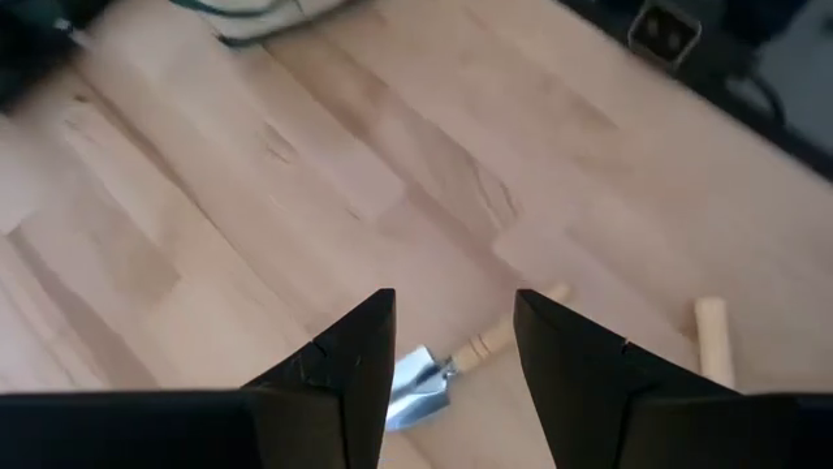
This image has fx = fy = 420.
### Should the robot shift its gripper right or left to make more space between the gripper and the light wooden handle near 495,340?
left

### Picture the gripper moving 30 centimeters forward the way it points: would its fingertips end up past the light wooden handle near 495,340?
yes

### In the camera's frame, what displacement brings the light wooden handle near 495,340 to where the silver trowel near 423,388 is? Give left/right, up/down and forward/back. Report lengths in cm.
4.9 to the left; 3.4 down; 0.2 forward

